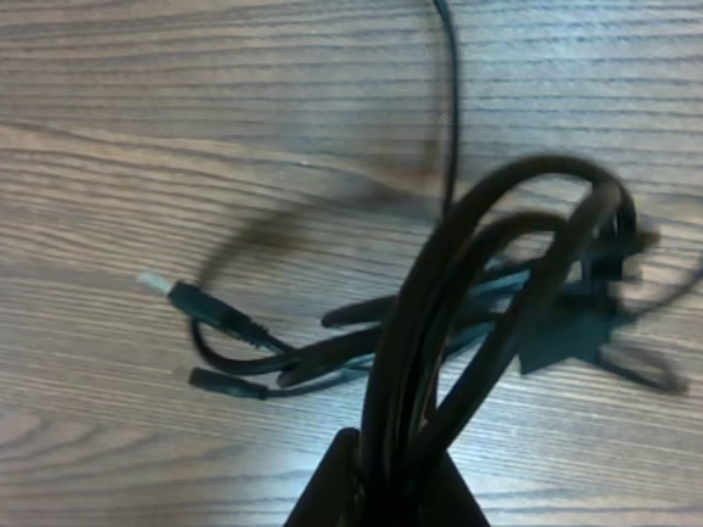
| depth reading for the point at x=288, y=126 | 26.9 cm. |
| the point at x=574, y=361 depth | 28.0 cm. |
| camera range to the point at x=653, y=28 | 23.3 cm. |
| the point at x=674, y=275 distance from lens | 26.1 cm. |
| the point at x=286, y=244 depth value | 28.5 cm. |
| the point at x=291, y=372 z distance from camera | 29.5 cm. |
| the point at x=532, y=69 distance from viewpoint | 24.5 cm. |
